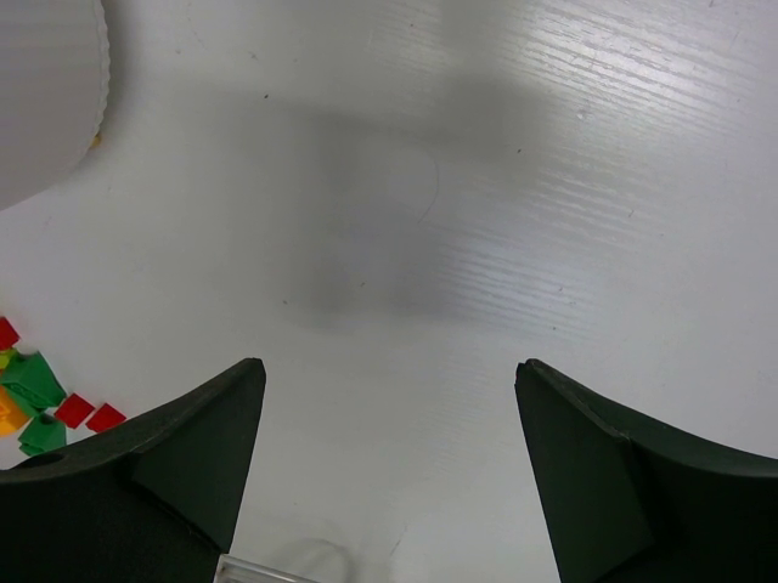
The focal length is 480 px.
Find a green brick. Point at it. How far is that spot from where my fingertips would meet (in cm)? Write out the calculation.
Where the fingertips would meet: pixel (388, 367), depth ~ 14.9 cm
Green brick: pixel (28, 377), depth ~ 27.2 cm
Ahead = object depth - fingertip depth = 27.2 - 14.9 = 12.3 cm
Right of the fingertips ~ -21.0 cm
Down from the fingertips ~ 2.4 cm
Distance = sqrt(ahead**2 + right**2 + down**2) = sqrt(12.3**2 + (-21.0)**2 + 2.4**2) = 24.5 cm
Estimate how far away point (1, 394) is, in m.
0.283
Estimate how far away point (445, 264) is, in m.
0.211
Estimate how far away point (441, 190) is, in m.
0.195
